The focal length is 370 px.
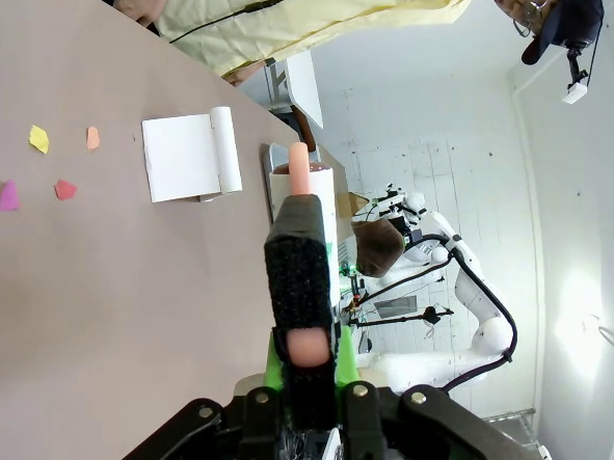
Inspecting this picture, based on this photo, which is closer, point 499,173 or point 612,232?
point 612,232

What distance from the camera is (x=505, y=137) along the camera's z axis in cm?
383.8

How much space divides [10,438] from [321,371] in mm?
253

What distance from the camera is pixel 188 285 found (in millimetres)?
474

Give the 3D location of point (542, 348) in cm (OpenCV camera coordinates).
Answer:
(266.6, 129.0, 350.8)

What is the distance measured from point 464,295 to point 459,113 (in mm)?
3577

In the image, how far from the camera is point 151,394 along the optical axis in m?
0.355

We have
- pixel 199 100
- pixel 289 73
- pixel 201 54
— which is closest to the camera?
pixel 199 100

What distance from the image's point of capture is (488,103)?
390.2cm

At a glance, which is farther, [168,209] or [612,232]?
[612,232]

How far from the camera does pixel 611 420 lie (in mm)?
1976

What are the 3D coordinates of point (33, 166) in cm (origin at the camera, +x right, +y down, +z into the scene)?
(-22.9, -5.7, 25.5)

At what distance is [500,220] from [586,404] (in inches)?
86.10

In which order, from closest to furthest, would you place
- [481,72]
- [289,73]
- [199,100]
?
[199,100] → [289,73] → [481,72]

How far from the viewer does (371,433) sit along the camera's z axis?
3.20 inches

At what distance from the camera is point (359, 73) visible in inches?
164.34

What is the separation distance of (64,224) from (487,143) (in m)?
4.404

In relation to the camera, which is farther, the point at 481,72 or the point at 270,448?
the point at 481,72

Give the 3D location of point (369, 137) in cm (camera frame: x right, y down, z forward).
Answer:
(75.6, -113.4, 445.1)

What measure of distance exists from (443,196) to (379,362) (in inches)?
135.74

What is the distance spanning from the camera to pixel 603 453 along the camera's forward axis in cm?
196.8

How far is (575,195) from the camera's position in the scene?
2.761m

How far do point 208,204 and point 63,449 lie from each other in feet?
1.343
